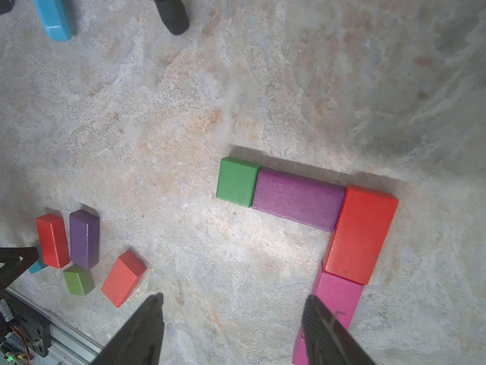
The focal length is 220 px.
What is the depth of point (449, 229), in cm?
14.6
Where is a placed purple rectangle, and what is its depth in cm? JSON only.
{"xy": [297, 199], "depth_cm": 16.2}
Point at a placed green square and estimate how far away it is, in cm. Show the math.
Location: (238, 180)
Edges: (231, 202), (242, 159)
Apparent span = √((242 − 231)² + (202 − 159)²) = 44 px
Physical span ≈ 3.3 cm
Distance from the camera = focal length × physical span ÷ apparent span = 220 × 3.3 ÷ 44 = 16.5 cm
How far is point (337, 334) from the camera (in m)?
0.07
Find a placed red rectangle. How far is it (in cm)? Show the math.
Location: (361, 234)
Edges: (348, 279), (373, 190)
Apparent span = √((373 − 348)² + (279 − 190)²) = 92 px
Physical span ≈ 6.2 cm
Distance from the camera = focal length × physical span ÷ apparent span = 220 × 6.2 ÷ 92 = 14.8 cm
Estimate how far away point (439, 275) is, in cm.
15.3
